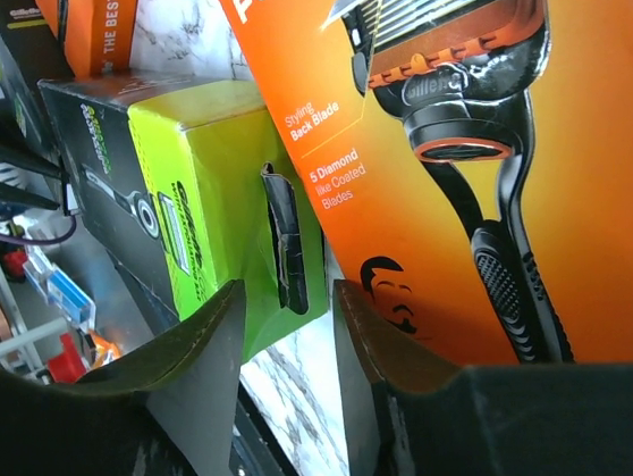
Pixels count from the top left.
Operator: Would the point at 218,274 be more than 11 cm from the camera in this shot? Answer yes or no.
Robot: yes
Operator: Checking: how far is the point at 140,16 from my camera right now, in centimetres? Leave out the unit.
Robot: 24.2
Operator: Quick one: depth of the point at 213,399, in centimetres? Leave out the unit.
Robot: 9.8
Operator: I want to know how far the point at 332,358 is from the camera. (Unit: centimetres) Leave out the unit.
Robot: 21.9
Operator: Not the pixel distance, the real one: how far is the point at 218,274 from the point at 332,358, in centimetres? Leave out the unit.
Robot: 9.0
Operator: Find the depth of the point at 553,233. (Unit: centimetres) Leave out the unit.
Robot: 8.9
